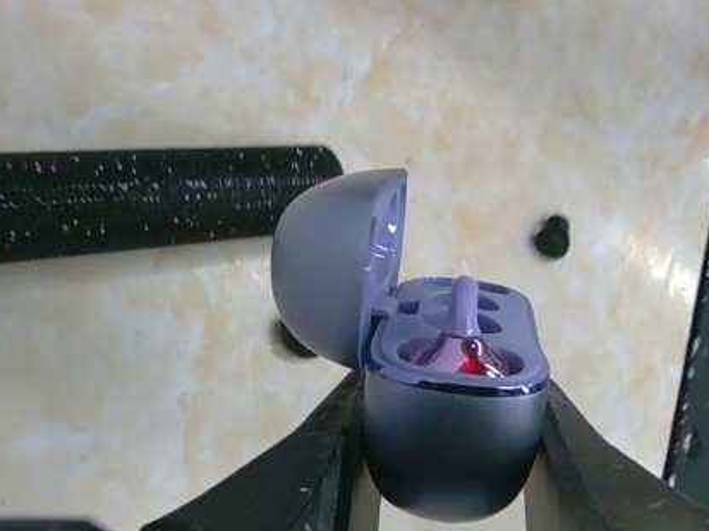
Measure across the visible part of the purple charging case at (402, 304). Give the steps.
Real span ≈ 5.6 cm
Opposite edges: (331, 179), (512, 499)
Span in the image = √((512 − 331)² + (499 − 179)²) = 368 px
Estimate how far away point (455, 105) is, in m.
0.42
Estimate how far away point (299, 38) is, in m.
0.37
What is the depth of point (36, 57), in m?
0.30
